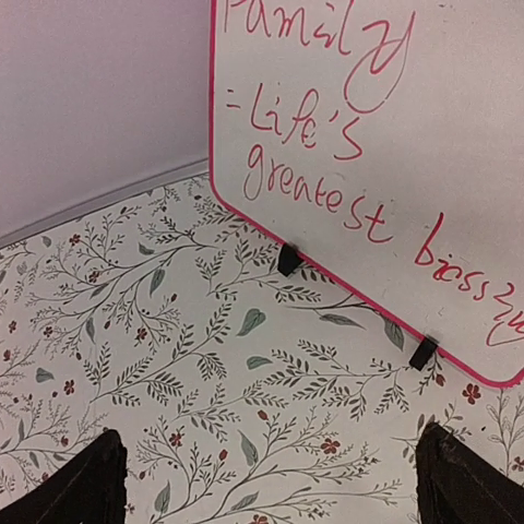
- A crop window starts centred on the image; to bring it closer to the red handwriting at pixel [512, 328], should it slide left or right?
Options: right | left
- right
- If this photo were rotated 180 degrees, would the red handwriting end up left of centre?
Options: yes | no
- yes
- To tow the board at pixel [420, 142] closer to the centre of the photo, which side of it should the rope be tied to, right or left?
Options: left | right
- left
